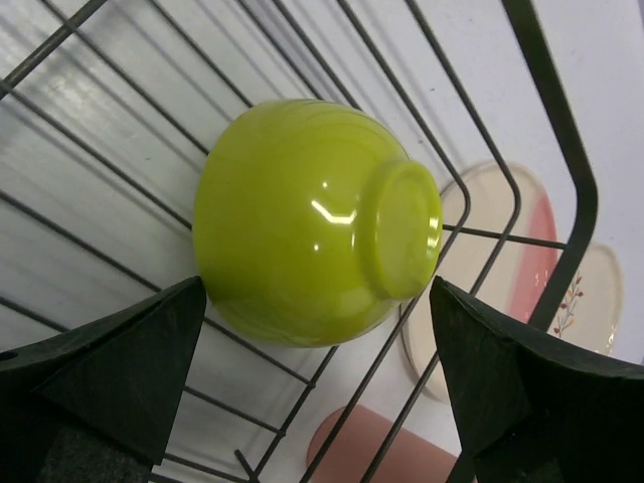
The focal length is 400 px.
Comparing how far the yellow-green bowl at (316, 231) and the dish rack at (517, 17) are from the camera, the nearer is the yellow-green bowl.
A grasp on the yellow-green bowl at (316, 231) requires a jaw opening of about 3.5 inches.
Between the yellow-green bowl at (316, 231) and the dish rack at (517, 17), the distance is 4.4 inches.
